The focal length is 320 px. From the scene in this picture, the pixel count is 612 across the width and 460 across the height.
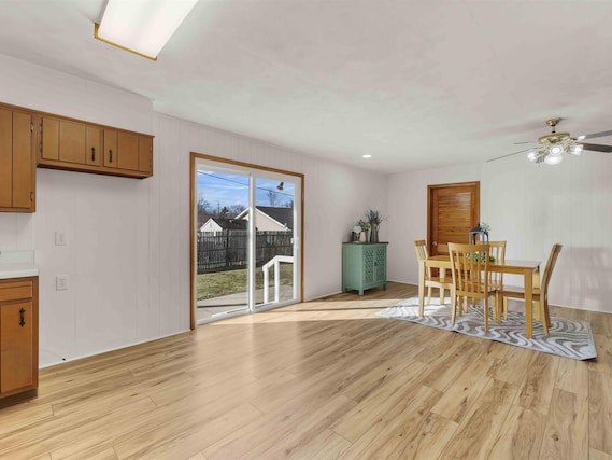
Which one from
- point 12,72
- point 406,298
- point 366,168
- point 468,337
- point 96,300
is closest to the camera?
point 12,72

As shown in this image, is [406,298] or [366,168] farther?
[366,168]

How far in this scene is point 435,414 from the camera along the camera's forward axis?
6.97ft

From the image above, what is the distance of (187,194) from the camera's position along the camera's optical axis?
3.68 metres

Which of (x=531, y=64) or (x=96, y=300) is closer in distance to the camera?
(x=531, y=64)

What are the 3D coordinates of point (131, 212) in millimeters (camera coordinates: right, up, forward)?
(-1799, 177, 3192)

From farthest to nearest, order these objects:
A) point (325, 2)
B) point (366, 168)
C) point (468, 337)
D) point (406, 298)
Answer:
1. point (366, 168)
2. point (406, 298)
3. point (468, 337)
4. point (325, 2)

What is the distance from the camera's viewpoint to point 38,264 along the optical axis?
2.61 meters

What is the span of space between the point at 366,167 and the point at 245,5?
4.90 meters

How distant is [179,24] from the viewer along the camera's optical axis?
1.89m

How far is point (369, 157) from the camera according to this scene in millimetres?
5553

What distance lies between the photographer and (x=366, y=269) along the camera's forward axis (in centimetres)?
583

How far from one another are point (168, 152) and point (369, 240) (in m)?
4.04

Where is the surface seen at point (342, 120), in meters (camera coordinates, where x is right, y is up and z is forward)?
(0.41, 1.26, 3.65)

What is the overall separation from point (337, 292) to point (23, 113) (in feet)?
16.1

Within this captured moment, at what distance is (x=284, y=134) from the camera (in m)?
4.16

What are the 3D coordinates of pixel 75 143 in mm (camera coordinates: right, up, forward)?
(-1946, 727, 2595)

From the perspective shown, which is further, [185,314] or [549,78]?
[185,314]

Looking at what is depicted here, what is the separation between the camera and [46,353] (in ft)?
8.72

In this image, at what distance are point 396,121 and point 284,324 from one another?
110 inches

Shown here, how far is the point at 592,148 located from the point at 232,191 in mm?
4148

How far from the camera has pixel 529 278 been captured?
3.56 m

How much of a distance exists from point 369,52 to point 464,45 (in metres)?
0.62
